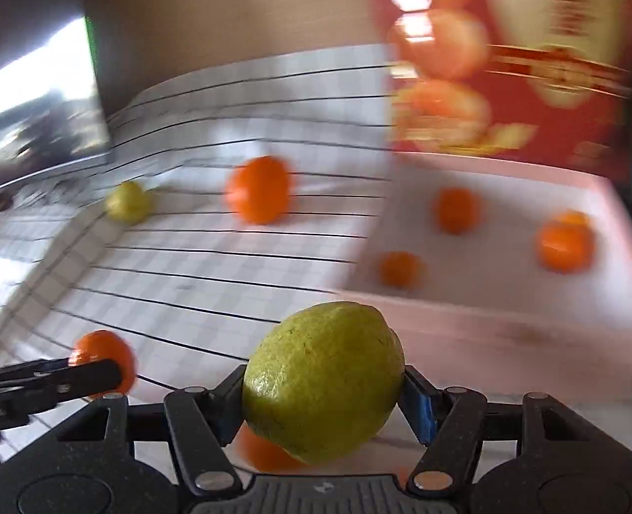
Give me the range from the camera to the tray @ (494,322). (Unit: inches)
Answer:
6.7 in.
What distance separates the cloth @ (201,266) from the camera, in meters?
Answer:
0.364 m.
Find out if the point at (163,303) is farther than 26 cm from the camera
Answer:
Yep.
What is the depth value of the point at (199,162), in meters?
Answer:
0.485 m.
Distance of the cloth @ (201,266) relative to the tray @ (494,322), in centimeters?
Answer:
28.4 cm.
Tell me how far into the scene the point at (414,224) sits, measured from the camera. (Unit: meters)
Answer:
0.346 m.
